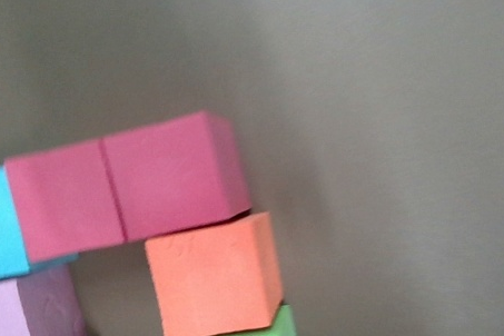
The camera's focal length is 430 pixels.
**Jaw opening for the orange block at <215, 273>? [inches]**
Close to 3.0 in.

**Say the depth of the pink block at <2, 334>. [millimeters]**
It's about 244 mm away.

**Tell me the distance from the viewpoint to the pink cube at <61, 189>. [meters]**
The depth is 0.236 m.

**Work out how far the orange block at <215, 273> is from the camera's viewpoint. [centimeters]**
Its depth is about 23.5 cm.

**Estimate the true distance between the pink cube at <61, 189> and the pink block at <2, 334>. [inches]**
I'd say 3.6 in.

